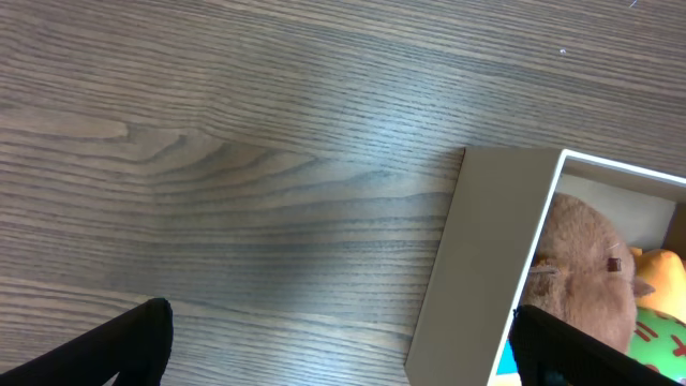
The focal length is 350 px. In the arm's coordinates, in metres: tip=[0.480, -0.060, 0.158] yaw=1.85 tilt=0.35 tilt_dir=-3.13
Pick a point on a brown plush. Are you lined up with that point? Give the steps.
Brown plush: at (584, 285)
Where the gripper would land: (321, 212)
Error right in the picture ≈ 0.125 m
Error up in the picture ≈ -0.019 m
Picture right, in the arm's axes = (cos(yaw), sin(yaw)) = (cos(1.85), sin(1.85)) = (-0.276, 0.961)
Picture up, in the arm's axes = (-sin(yaw), cos(yaw)) = (-0.961, -0.276)
Move = error right × picture right + error up × picture up = 0.125 × (-0.276, 0.961) + (-0.019) × (-0.961, -0.276) = (-0.016, 0.125) m
Target = tip + move = (0.480, -0.060) + (-0.016, 0.125) = (0.464, 0.065) m
Length of the move = √((-0.016)² + 0.125²) = 0.126 m
Lined up (within 0.02 m)? 0.126 ≥ 0.02, so no
